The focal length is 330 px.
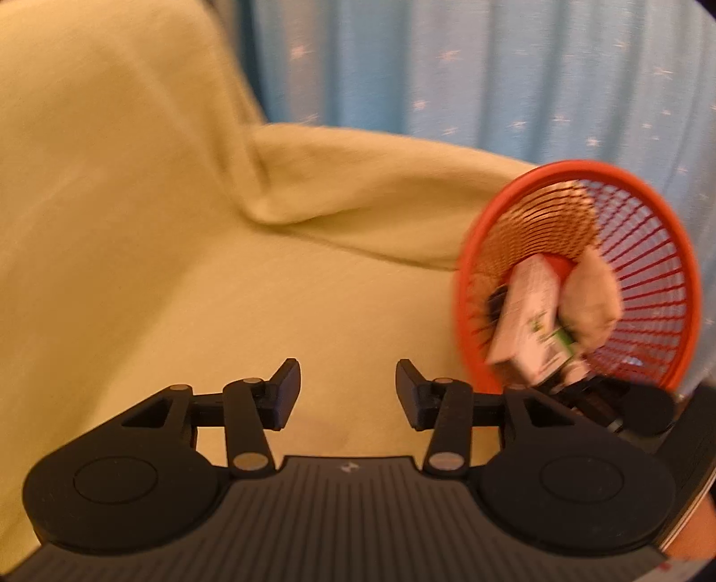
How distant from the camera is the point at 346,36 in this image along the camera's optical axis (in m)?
0.451

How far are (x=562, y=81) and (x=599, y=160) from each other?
16.2 cm

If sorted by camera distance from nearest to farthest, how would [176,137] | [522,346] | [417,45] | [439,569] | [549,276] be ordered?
[439,569] < [522,346] < [549,276] < [176,137] < [417,45]

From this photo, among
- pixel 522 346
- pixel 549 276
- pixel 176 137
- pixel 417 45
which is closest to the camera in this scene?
pixel 522 346

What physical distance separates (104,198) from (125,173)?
3.9 cm

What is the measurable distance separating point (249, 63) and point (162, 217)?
35.2 cm

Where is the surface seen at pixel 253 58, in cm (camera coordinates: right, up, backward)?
(-18.1, 41.6, -47.9)

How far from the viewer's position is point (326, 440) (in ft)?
0.933

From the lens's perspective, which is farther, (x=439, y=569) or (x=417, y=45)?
(x=417, y=45)

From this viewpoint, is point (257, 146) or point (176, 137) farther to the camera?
point (257, 146)

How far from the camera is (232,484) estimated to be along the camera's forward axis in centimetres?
5.5

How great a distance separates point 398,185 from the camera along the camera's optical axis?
0.420m

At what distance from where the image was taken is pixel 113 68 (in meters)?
0.212

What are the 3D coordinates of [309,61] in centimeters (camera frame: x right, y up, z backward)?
(-7.5, 39.0, -47.4)

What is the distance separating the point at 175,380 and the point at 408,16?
584 millimetres

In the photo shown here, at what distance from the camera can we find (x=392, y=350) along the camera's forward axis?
1.186 ft

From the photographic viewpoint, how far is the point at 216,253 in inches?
18.28

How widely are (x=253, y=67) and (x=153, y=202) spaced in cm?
34.5

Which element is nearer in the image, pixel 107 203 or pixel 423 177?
pixel 107 203

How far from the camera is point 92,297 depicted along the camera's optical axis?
0.265 metres

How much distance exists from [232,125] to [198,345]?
0.300 metres

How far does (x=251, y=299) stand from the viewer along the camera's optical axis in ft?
1.349

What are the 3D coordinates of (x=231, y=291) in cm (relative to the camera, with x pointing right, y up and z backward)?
(-16.0, -0.1, -42.0)
